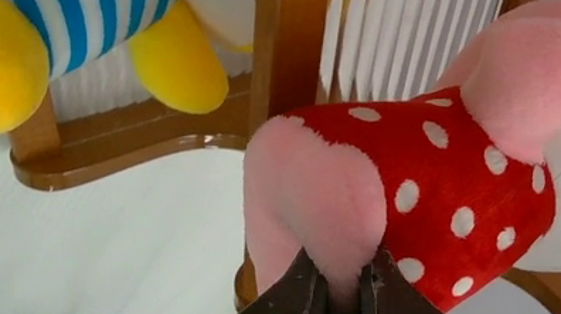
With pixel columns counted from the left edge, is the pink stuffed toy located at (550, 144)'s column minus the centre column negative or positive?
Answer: positive
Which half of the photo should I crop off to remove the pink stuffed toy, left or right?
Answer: right
